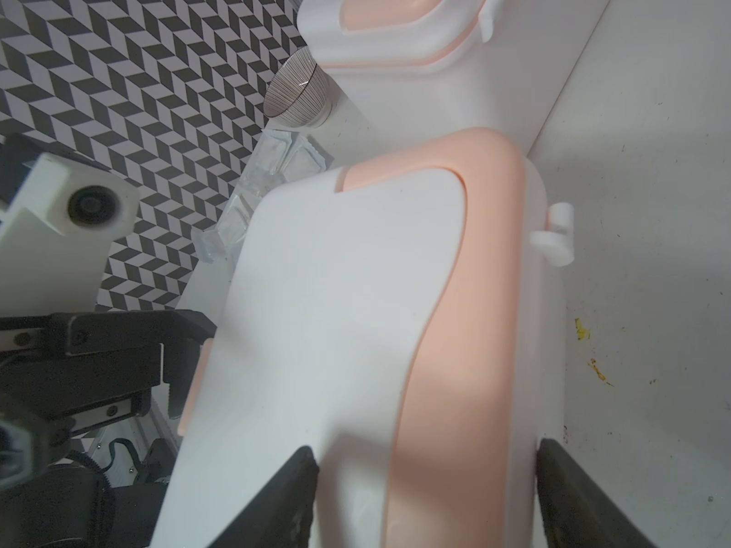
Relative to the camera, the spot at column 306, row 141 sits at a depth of 48.7 centimetres.
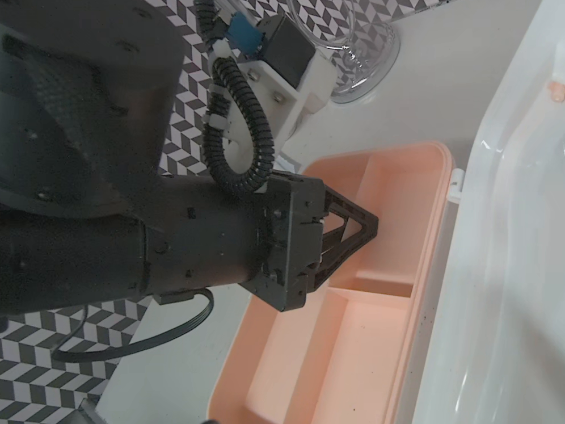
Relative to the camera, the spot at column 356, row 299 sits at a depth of 27.5 centimetres.
